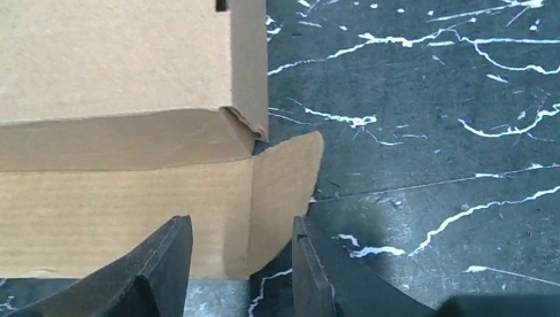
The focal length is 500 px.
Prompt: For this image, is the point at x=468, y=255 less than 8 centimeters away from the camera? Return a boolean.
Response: False

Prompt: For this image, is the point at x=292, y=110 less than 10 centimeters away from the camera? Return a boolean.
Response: False

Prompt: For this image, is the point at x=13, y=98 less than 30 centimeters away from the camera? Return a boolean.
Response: True

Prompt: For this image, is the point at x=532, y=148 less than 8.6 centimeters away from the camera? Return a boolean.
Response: False

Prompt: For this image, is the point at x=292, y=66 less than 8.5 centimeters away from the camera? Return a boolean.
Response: False

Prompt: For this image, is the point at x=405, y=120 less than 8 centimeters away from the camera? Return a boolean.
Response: False

